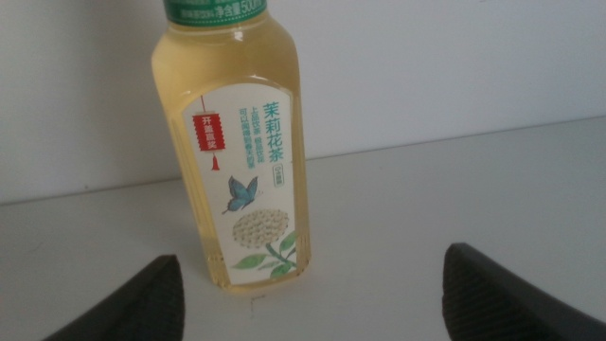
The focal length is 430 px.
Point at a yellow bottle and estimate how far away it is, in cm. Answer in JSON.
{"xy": [241, 162], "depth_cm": 20.7}
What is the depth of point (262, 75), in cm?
18.9
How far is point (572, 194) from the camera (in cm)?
30.5
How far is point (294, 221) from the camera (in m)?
0.239
